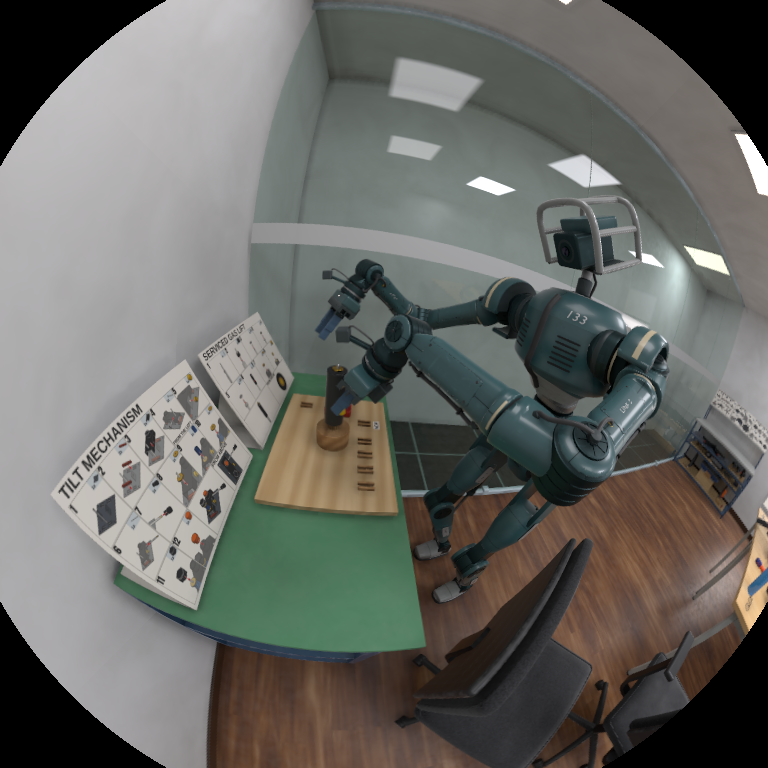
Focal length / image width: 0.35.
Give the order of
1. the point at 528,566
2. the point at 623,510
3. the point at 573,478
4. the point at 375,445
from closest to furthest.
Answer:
1. the point at 573,478
2. the point at 375,445
3. the point at 528,566
4. the point at 623,510

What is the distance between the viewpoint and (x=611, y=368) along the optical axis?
15.20 inches

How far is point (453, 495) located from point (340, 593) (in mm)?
633

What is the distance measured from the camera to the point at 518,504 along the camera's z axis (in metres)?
0.655

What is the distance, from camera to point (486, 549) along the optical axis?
673 millimetres

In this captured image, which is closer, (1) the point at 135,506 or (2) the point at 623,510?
(1) the point at 135,506

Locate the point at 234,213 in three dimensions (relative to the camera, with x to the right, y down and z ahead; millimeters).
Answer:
(-502, -572, 665)

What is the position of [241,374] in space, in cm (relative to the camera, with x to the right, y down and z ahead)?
(-40.0, -2.7, 67.3)

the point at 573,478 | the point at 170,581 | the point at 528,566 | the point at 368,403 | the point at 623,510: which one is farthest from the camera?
the point at 623,510

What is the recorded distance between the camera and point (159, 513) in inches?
11.58

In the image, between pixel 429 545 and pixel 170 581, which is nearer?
pixel 170 581

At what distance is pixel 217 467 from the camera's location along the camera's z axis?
1.582ft

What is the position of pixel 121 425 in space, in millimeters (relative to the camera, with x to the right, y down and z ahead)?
(-431, 68, 281)

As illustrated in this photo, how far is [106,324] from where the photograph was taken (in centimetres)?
27.9

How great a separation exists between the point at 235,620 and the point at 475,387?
0.531 metres

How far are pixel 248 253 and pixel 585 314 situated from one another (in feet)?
3.651

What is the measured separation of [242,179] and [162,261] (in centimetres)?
47.9

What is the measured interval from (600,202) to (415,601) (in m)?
0.871

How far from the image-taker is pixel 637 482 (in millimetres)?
1744

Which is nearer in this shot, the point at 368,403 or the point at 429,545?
the point at 368,403

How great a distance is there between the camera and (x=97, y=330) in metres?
0.258

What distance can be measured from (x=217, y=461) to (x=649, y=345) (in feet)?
2.848

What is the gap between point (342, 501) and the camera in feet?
1.782
